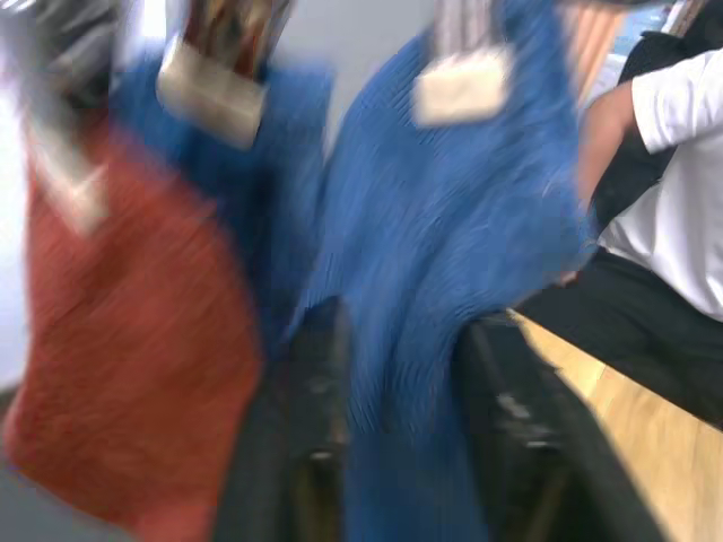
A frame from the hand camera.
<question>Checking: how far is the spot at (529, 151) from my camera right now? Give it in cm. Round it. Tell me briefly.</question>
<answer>Somewhere near 9 cm.</answer>
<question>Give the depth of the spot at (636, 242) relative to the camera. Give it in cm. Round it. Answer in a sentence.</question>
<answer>The camera is 85 cm from the spot at (636, 242).</answer>
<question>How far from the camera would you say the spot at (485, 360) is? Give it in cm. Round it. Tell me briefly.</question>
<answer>About 7 cm from the camera.</answer>
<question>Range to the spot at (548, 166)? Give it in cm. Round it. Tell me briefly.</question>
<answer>8 cm, roughly.</answer>
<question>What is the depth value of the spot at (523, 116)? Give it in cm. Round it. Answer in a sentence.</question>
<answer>The spot at (523, 116) sits about 9 cm away.</answer>
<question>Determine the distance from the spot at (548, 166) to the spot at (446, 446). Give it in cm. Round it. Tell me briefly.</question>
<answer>About 6 cm apart.</answer>
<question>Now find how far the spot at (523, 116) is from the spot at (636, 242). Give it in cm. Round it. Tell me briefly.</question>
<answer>Around 92 cm.</answer>
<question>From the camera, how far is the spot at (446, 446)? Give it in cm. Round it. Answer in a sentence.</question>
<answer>That's 8 cm.</answer>
